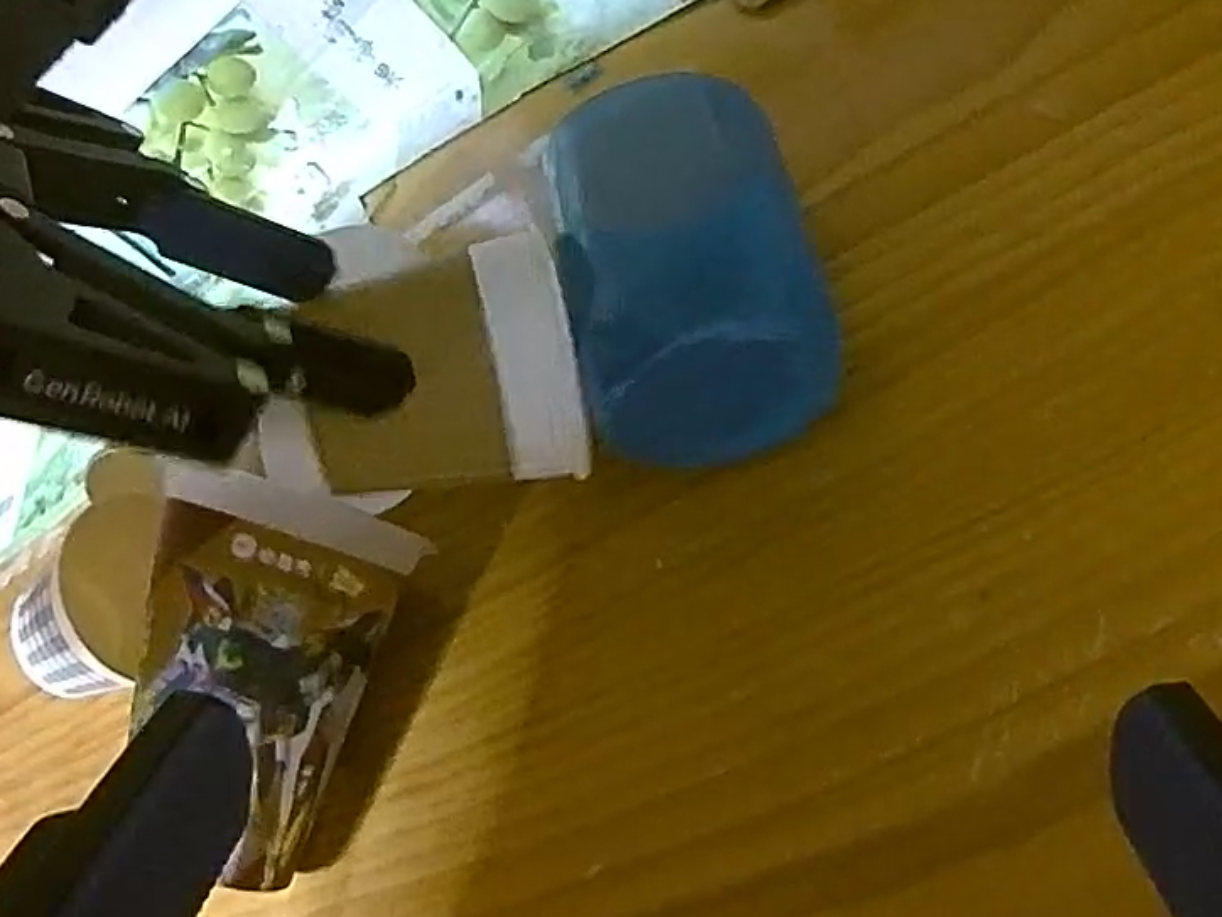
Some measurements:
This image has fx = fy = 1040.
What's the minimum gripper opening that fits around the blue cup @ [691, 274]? about 6.1 cm
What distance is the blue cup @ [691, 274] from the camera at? about 24.5 cm
